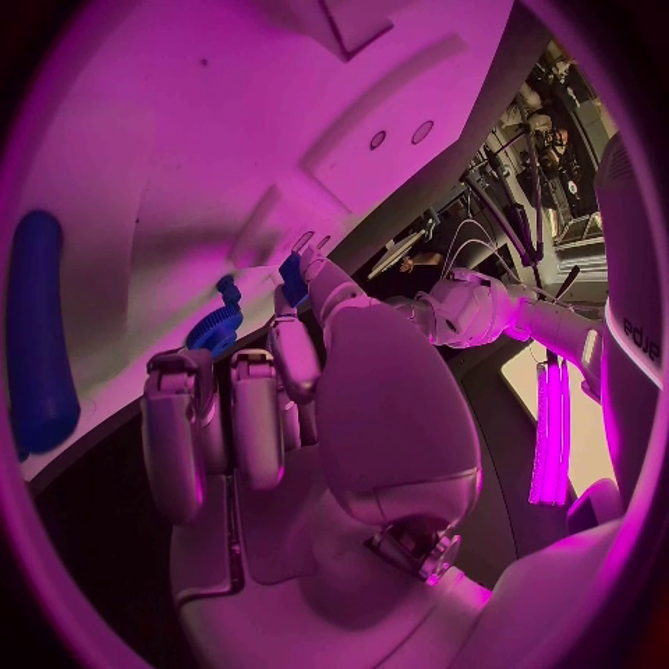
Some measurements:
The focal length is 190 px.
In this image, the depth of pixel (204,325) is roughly 140 mm.
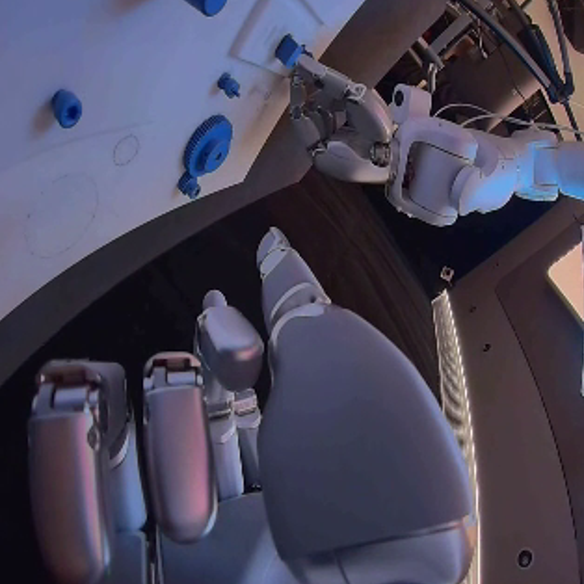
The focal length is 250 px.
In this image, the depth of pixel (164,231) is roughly 314 mm.
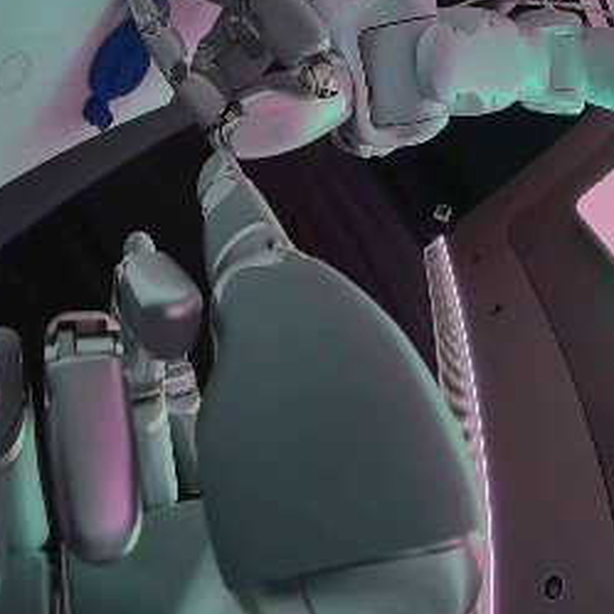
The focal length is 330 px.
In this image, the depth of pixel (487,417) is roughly 1577 mm.
